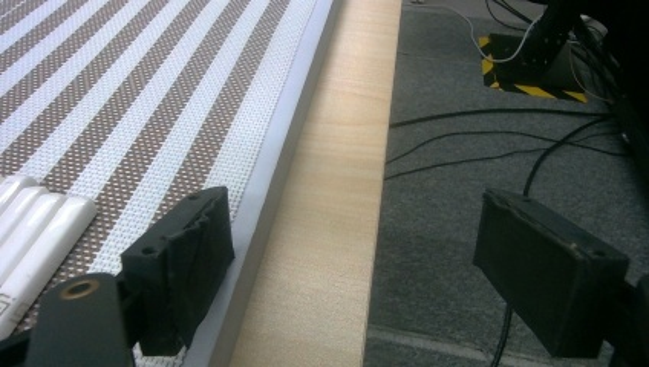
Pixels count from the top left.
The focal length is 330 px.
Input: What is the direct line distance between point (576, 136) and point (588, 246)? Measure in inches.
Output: 48.4 in
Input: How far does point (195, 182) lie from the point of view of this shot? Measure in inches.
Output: 4.6 in
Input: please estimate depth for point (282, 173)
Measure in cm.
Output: 13.0 cm
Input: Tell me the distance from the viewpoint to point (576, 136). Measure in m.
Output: 1.033 m
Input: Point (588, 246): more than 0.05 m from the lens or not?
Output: yes
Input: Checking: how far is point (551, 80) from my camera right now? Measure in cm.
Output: 119.0 cm
